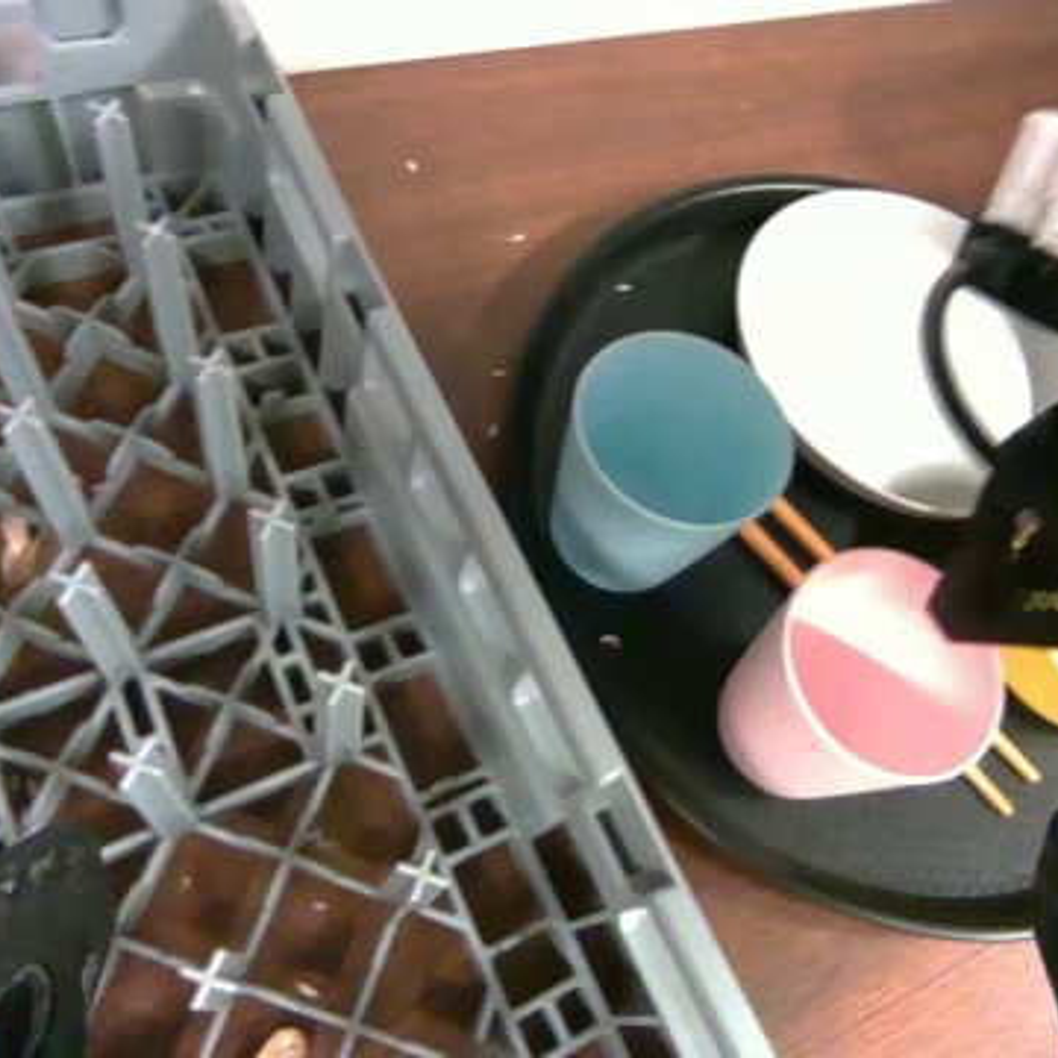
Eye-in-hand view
Width-wise, the small blue cup at (677, 442) comes in at 3.6 in.
